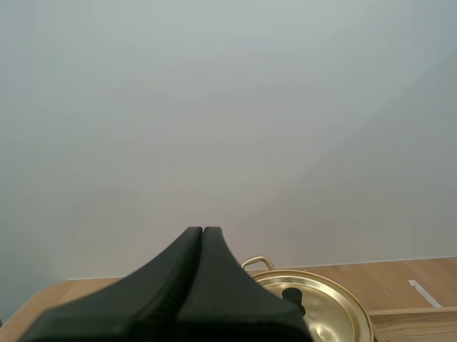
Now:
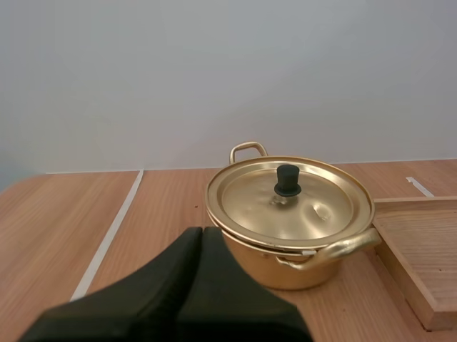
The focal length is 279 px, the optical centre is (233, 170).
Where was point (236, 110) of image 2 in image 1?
[246, 222]
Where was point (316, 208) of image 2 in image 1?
[320, 332]
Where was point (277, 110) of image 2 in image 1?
[282, 220]
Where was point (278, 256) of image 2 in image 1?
out of view
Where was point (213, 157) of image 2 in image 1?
hidden
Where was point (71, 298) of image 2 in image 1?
out of view
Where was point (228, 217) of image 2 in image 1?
out of view
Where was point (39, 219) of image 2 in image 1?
out of view
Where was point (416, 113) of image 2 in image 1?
[408, 217]
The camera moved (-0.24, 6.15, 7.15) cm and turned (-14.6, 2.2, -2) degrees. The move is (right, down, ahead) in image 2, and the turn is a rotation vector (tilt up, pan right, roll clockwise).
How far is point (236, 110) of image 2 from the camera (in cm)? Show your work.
Match in image 1: (246, 222)
Lens distortion: small
With the camera's turn undone = (246, 222) rotated by (14.6, -2.2, 2) degrees = (235, 151)
Shift in y = 151 - 110 = 41 px
Pixels from centre = 151 - 170 = -19 px
Depth = (focal length * move down - pixels from centre * move ahead) / shift = (279 * 6.15 - (-19) * 7.15) / 41 = (1715.85 - (-135.85)) / 41 = 1851.7 / 41 = 45.2 cm
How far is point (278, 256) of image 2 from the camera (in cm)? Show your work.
Match in image 1: out of view, so can't triangulate
Depth by eye: about 22.8 cm
